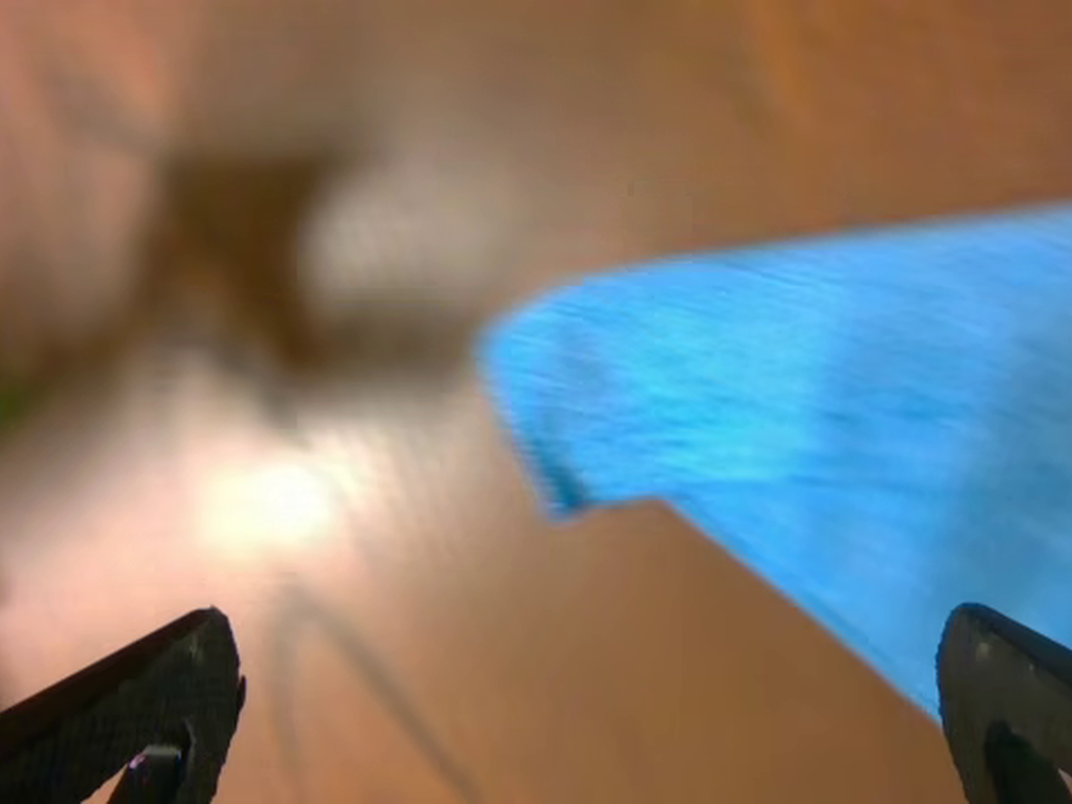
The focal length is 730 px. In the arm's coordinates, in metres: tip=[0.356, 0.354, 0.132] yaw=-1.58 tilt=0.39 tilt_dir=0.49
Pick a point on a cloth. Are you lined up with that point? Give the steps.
Cloth: pixel (956, 412)
Going straight down, the gripper lands at: (664, 471)
Error right in the image ≈ 0.085 m
Error up in the image ≈ 0.022 m
Image right, in the arm's axes = (cos(yaw), sin(yaw)) = (cos(-1.58), sin(-1.58)) = (-0.009, -1.000)
Image up, in the arm's axes = (-sin(yaw), cos(yaw)) = (1.000, -0.009)
Move = error right × image right + error up × image up = 0.085 × (-0.009, -1.000) + 0.022 × (1.000, -0.009) = (0.021, -0.085) m
Goal = tip + move = (0.356, 0.354) + (0.021, -0.085) = (0.377, 0.269) m
Distance to move = √(0.021² + (-0.085)²) = 0.088 m
Lined up (within 0.02 m)? 0.088 ≥ 0.02, so no
